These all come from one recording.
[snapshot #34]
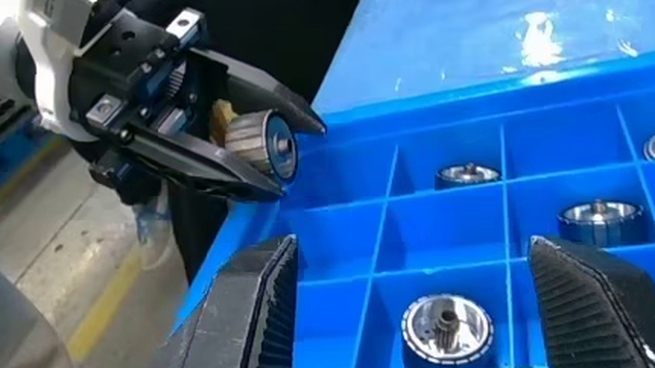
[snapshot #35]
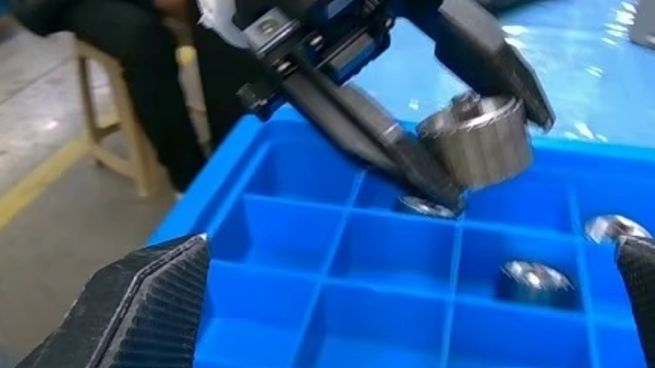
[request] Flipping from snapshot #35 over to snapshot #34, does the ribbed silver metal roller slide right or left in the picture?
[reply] left
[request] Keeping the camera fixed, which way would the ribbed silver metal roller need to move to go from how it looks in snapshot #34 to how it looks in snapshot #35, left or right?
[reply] right
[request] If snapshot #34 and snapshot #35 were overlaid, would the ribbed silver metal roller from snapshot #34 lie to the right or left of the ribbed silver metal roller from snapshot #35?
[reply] left
